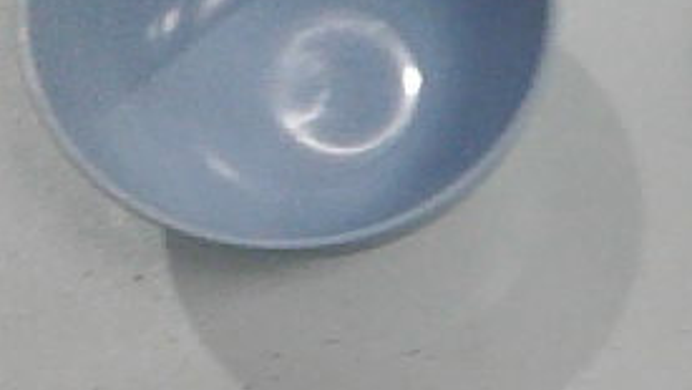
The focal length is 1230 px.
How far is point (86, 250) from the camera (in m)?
0.349
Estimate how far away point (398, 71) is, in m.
0.365
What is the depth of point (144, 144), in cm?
33.9
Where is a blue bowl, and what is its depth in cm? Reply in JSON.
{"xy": [288, 6], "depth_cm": 36.7}
